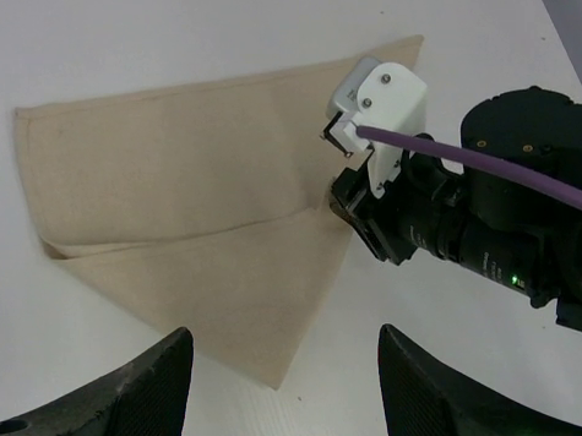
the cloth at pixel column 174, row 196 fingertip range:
0.349 m
